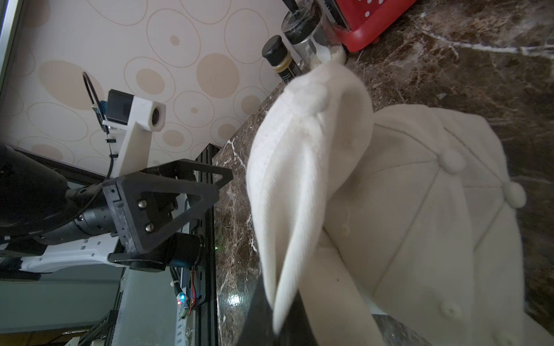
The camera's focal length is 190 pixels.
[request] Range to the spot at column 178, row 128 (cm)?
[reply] 56.1cm
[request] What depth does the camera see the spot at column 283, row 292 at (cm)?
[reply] 6.5cm
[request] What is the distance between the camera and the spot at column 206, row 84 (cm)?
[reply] 49.9cm
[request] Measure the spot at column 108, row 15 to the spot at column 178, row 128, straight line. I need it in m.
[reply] 0.254m
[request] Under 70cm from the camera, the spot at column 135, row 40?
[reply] yep
